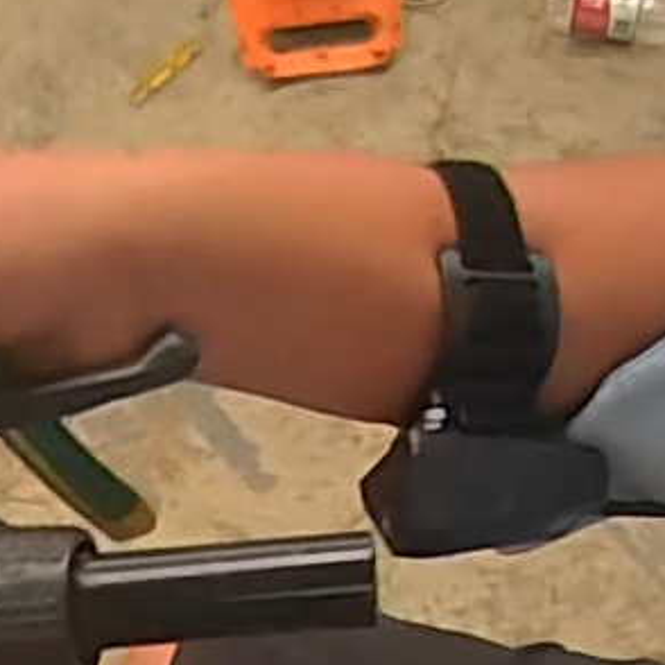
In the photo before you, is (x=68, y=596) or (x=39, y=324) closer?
(x=68, y=596)

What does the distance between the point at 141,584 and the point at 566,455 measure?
5.72 inches

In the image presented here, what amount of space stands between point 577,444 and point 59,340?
0.156m

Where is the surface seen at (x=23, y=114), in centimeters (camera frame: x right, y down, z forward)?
(-41.1, -29.2, 176.6)

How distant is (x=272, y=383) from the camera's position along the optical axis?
38.2 centimetres

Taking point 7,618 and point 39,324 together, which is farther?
point 39,324

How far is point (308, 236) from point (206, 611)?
0.364ft

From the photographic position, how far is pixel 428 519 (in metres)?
0.364

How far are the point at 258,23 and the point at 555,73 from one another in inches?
16.36

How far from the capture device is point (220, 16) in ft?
6.118

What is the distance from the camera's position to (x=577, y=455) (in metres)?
0.384

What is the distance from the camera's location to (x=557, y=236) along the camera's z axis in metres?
0.385

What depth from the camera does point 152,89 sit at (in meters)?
1.783

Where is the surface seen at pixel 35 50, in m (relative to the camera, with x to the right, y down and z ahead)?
(-0.417, -0.396, 1.855)

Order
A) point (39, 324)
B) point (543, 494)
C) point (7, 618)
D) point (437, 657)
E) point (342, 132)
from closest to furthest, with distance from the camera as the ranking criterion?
1. point (7, 618)
2. point (39, 324)
3. point (543, 494)
4. point (437, 657)
5. point (342, 132)

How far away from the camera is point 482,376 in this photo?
1.255ft

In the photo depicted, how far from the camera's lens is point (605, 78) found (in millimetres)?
1734

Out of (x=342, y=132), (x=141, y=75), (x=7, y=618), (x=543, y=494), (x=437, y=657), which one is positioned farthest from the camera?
(x=141, y=75)

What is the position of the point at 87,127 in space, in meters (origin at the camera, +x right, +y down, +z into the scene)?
(-0.321, -0.269, 1.728)

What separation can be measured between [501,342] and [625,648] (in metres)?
0.859

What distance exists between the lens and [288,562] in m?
0.293

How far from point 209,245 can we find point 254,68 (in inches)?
58.84

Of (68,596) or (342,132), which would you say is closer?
(68,596)
